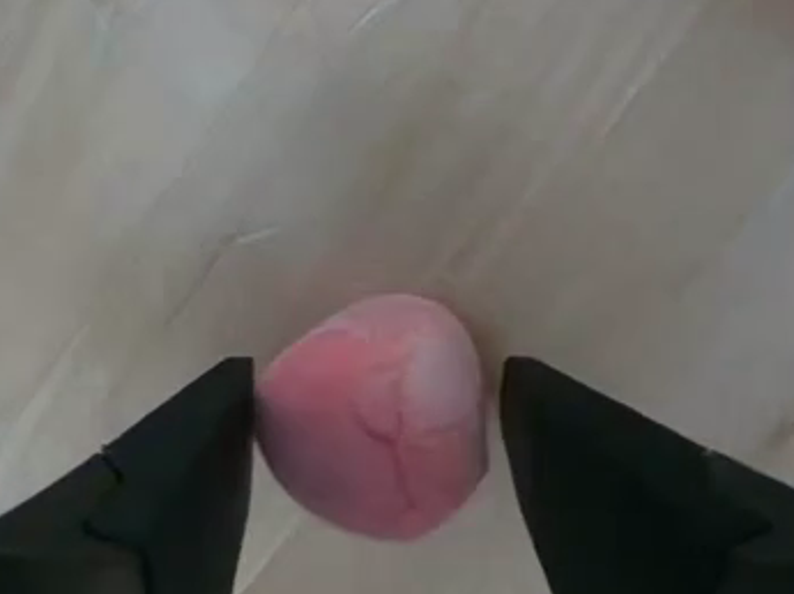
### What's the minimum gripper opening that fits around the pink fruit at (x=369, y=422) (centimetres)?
2.9 cm

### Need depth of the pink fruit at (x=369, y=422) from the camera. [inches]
3.6 in

